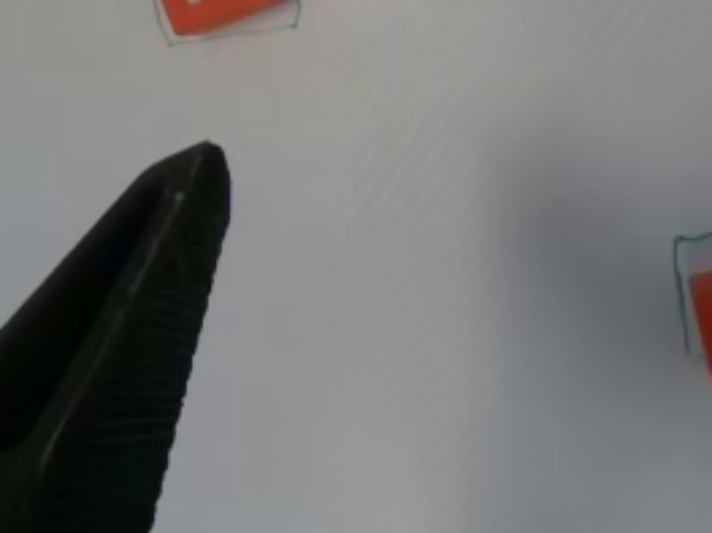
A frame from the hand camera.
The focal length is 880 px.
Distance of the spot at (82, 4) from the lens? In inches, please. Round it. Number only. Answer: 10
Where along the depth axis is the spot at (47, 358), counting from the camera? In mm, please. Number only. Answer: 91
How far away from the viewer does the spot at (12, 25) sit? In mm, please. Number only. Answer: 269
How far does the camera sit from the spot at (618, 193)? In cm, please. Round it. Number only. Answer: 24
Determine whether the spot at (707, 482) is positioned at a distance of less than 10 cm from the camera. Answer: No
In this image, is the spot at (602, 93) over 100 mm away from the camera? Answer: Yes
